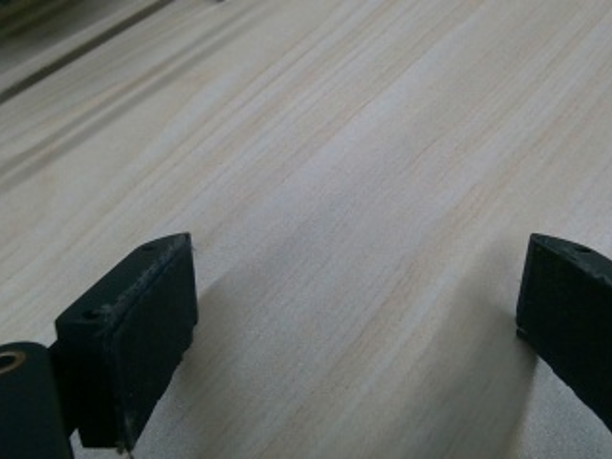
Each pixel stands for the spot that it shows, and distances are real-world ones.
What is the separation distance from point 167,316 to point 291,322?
0.116 ft

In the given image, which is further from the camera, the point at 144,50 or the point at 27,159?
the point at 144,50

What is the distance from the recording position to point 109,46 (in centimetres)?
15.3

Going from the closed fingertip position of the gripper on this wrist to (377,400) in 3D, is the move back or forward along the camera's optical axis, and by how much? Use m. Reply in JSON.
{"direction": "back", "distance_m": 0.017}

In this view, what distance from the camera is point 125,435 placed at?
0.06 meters

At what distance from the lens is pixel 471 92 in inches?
5.48

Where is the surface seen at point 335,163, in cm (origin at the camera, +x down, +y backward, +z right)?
(-2.0, -12.6, 0.9)

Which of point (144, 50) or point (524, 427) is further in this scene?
point (144, 50)

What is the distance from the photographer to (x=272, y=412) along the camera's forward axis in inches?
3.72

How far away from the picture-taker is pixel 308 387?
0.10 metres

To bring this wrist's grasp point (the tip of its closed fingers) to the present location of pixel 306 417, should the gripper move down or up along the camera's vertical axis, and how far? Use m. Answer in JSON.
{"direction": "down", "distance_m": 0.036}

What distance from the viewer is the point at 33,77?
14.6 cm

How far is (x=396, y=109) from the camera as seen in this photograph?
13.6cm

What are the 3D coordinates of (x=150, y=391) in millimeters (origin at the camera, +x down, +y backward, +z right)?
(27, -71, -26)

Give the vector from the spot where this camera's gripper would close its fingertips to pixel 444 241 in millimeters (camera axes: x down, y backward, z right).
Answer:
(-3, -1, 24)

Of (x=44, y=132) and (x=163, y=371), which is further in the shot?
(x=44, y=132)

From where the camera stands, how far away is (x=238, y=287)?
0.356 feet

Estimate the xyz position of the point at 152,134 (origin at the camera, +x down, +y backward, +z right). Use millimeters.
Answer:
(-30, -133, -49)

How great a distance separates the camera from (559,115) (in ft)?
0.44

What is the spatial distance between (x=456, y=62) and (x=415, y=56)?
0.047 feet

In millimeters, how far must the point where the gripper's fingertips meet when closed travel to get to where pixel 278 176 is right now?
34

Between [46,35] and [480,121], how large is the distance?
160 millimetres

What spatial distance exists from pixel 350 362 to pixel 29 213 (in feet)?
0.33

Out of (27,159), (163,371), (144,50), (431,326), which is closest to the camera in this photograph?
(163,371)

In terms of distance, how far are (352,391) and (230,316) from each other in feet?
0.12

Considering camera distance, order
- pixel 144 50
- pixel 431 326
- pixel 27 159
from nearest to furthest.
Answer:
pixel 431 326 < pixel 27 159 < pixel 144 50

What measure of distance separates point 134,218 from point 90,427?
66 mm
